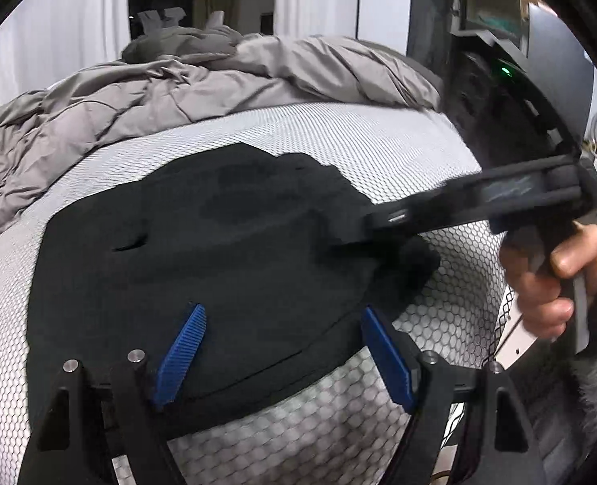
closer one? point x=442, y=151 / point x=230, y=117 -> point x=442, y=151
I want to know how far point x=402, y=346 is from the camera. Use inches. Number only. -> 3.3
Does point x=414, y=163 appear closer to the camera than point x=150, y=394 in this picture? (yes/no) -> no
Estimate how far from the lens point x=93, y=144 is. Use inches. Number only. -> 15.9
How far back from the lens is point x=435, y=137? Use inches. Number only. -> 17.6
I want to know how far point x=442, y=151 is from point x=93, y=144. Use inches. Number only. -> 30.0
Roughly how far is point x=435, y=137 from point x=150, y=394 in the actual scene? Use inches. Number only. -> 23.3
